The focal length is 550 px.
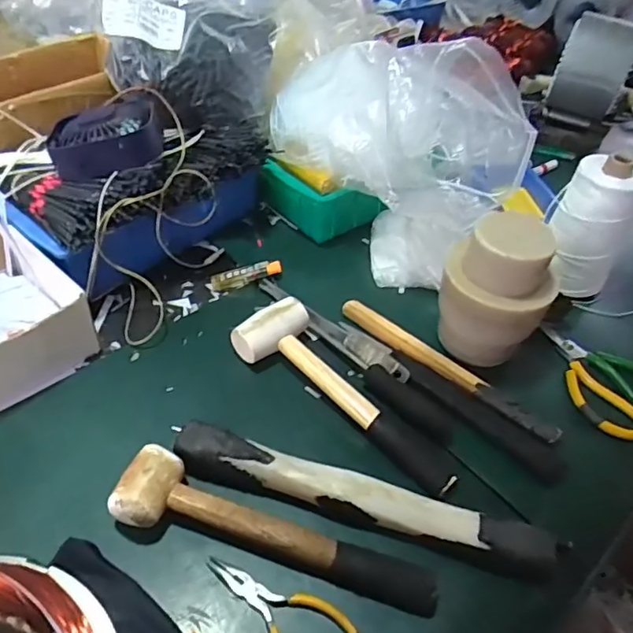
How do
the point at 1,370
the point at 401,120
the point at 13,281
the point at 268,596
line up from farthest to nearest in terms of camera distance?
the point at 13,281
the point at 401,120
the point at 1,370
the point at 268,596

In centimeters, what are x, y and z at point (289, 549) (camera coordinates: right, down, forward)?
(-2.1, 18.1, 42.4)

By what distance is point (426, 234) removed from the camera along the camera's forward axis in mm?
687

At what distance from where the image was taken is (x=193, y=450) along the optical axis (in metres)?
0.47

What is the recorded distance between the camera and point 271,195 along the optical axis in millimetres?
798

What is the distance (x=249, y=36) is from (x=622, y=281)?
2.667 feet

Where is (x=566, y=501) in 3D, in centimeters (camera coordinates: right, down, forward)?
(23.1, 17.1, 50.4)

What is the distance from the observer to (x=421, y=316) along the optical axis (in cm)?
67.1

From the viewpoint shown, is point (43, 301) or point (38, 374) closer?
point (38, 374)

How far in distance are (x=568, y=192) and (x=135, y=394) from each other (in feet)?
1.80

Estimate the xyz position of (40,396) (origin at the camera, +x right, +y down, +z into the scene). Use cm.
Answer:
(-27.4, 7.9, 54.1)

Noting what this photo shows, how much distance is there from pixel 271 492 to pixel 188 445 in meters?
0.08

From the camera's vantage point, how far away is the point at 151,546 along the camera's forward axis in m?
0.44

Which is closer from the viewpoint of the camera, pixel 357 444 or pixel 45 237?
pixel 357 444

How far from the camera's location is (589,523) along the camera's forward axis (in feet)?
1.61

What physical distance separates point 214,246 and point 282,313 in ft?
0.68

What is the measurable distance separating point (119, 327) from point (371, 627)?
39.9 cm

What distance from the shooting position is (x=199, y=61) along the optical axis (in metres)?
0.66

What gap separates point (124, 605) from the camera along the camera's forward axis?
39.3 cm

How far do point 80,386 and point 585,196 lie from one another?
1.953ft

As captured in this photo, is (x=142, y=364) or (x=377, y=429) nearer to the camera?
(x=377, y=429)

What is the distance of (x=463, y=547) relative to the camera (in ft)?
1.44

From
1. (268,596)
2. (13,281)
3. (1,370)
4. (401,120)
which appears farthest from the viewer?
(13,281)
